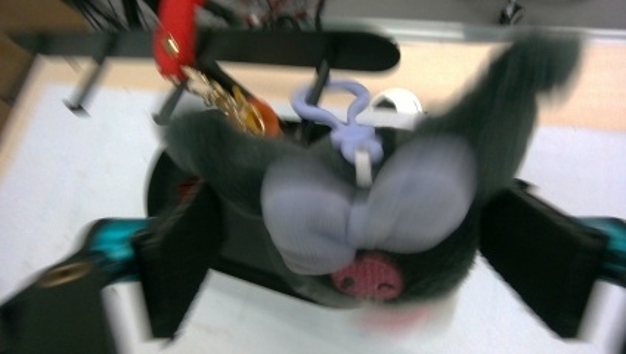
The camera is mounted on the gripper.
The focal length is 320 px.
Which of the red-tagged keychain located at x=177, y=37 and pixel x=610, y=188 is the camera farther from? Pixel x=610, y=188.
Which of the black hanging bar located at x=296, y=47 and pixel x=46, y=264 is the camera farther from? Pixel x=46, y=264.
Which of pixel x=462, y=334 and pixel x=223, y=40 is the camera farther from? Pixel x=462, y=334.
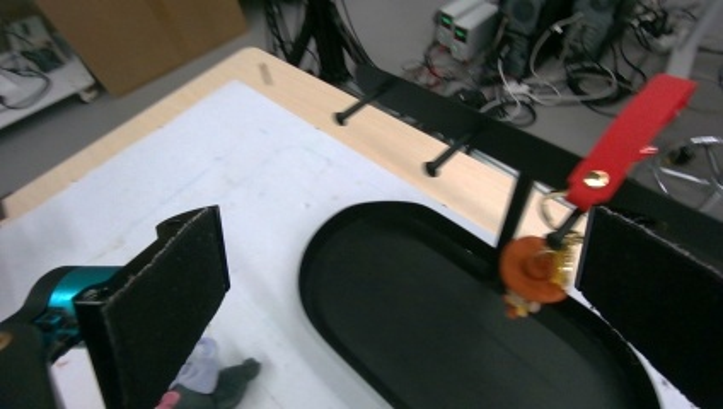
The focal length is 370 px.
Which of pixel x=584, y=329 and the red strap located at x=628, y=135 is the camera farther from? Pixel x=584, y=329.
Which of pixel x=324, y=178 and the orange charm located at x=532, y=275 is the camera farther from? Pixel x=324, y=178.
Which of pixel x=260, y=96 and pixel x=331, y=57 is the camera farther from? Pixel x=331, y=57.
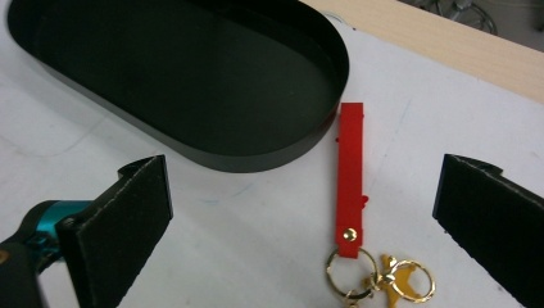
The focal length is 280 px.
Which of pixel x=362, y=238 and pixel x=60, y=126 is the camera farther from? Pixel x=60, y=126.
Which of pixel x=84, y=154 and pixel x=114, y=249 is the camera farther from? Pixel x=84, y=154.
